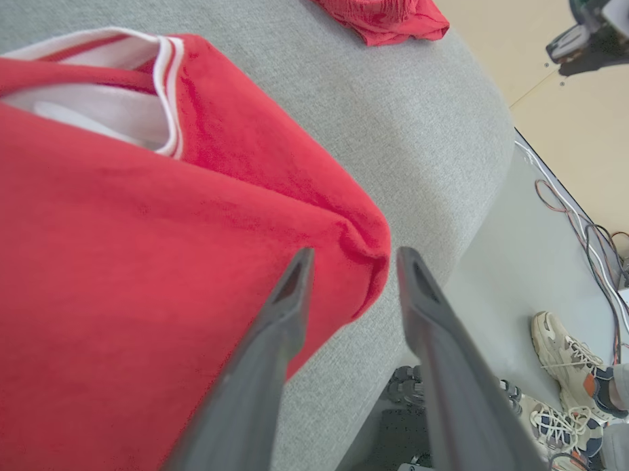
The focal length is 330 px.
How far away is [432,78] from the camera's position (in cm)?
32.9

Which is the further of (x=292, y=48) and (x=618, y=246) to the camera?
(x=618, y=246)

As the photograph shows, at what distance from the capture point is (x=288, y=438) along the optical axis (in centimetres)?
16.8

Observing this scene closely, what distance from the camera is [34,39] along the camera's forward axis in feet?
0.552

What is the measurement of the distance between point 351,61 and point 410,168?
11.2 cm

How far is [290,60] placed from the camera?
0.820 ft

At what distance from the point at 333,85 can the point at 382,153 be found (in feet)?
0.222

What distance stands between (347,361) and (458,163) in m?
0.208

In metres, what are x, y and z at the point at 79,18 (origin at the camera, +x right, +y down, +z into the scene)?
(-0.130, -0.120, 0.184)

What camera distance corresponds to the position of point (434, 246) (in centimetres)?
24.4

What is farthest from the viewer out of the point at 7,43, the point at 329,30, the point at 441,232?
the point at 329,30

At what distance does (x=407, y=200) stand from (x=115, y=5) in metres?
0.228

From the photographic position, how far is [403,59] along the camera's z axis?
12.68 inches

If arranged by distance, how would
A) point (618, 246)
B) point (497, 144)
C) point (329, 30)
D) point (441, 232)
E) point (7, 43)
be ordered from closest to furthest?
point (7, 43) < point (441, 232) < point (329, 30) < point (497, 144) < point (618, 246)

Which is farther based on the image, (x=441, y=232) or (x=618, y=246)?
(x=618, y=246)

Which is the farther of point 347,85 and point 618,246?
point 618,246

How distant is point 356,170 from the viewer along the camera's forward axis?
0.237m

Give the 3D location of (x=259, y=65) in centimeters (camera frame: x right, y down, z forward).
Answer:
(-3.9, -12.0, 23.2)

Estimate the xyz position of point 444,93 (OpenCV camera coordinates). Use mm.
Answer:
(135, -150, 329)

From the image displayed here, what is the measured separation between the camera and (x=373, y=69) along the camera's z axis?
0.297 metres

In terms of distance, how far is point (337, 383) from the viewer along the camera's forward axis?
0.190 meters

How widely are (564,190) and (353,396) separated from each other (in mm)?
1217

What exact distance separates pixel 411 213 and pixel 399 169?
40 mm
